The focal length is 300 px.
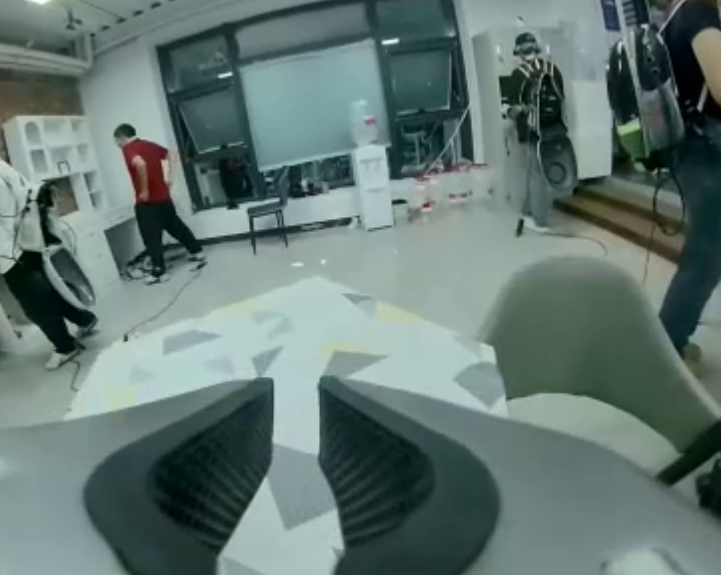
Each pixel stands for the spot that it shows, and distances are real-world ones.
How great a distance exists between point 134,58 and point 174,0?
2.729ft

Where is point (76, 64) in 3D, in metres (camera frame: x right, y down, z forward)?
(-2.989, -2.337, 1.773)

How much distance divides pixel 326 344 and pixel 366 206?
2.655 metres

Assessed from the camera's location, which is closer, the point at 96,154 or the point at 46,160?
the point at 46,160

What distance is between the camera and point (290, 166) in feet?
10.774

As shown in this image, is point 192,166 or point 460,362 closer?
point 460,362

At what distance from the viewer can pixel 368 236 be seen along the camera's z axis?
2.931 m

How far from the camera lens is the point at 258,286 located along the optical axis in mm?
2262

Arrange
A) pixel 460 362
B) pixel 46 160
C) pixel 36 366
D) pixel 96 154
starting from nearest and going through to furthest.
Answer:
1. pixel 460 362
2. pixel 36 366
3. pixel 46 160
4. pixel 96 154

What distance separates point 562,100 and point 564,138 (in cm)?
30.8

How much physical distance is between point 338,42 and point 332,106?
0.756 m

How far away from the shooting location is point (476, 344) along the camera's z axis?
431mm

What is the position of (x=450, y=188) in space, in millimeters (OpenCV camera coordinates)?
(951, -985, 3024)

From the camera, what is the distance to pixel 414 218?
3.130 m

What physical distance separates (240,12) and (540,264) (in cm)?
374.8

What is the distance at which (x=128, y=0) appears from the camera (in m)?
1.562

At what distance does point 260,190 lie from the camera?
336.7 centimetres

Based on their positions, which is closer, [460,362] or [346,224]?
[460,362]

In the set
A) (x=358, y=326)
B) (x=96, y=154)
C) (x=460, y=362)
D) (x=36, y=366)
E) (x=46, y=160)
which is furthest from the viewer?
(x=96, y=154)

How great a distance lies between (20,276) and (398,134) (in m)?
3.697

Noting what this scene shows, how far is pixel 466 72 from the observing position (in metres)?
2.812

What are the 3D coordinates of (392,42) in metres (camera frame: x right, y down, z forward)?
(0.487, -2.690, 2.760)

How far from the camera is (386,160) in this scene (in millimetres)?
2781
